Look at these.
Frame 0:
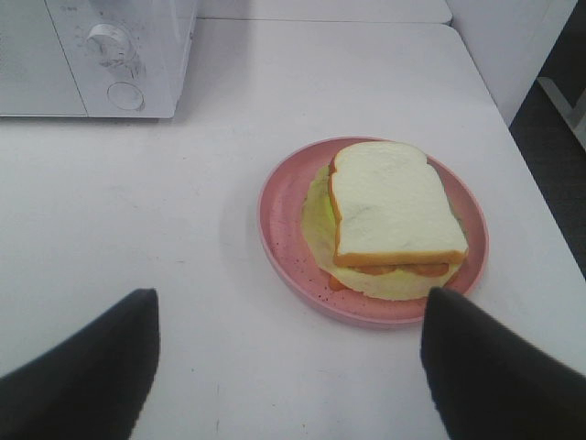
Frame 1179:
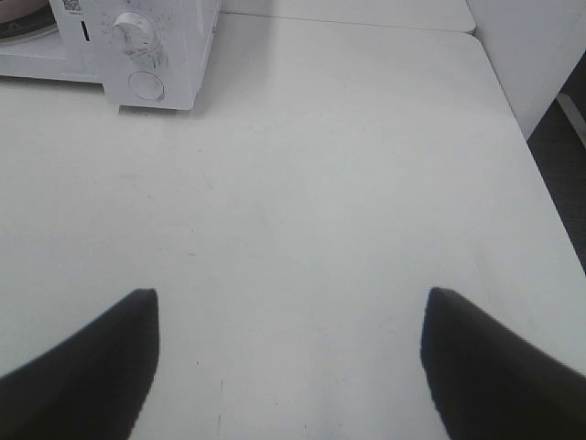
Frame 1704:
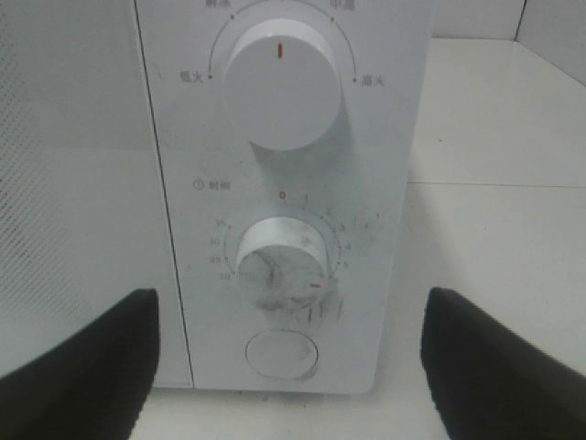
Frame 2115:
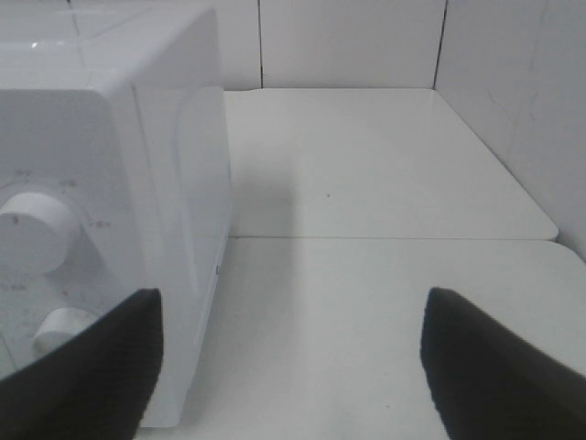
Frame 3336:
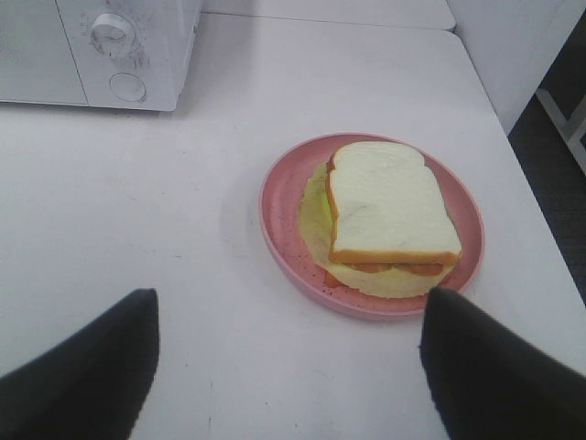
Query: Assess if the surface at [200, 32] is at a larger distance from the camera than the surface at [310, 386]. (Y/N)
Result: Y
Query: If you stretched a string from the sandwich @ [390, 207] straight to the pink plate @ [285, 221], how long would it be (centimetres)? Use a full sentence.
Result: The sandwich @ [390, 207] and the pink plate @ [285, 221] are 9.8 cm apart.
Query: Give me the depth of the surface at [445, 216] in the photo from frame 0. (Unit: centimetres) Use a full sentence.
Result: The distance between the camera and the surface at [445, 216] in the photo from frame 0 comes out to 39.2 cm.
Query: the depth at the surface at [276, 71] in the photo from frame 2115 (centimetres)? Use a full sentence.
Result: The distance between the lens and the surface at [276, 71] in the photo from frame 2115 is 100.5 cm.
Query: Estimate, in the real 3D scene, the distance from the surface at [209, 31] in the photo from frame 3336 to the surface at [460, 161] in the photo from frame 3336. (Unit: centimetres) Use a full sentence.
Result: The distance from the surface at [209, 31] in the photo from frame 3336 to the surface at [460, 161] in the photo from frame 3336 is 38.3 cm.
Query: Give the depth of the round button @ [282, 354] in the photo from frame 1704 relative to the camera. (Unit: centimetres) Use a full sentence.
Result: Judging by eye, the round button @ [282, 354] in the photo from frame 1704 is 22.5 cm from the camera.
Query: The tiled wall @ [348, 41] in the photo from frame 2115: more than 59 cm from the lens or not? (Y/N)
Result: Y
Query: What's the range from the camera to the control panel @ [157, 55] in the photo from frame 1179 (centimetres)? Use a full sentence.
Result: The distance between the lens and the control panel @ [157, 55] in the photo from frame 1179 is 45.6 cm.
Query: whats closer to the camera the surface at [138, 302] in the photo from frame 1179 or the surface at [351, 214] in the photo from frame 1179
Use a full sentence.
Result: Comparing how far the surface at [138, 302] in the photo from frame 1179 and the surface at [351, 214] in the photo from frame 1179 are from the camera, the nearer is the surface at [138, 302] in the photo from frame 1179.
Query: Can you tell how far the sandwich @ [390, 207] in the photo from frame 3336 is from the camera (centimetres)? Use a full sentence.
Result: The distance between the camera and the sandwich @ [390, 207] in the photo from frame 3336 comes out to 39.4 cm.
